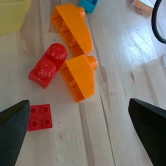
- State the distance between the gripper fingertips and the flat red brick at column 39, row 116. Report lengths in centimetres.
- Close to 10.1cm.
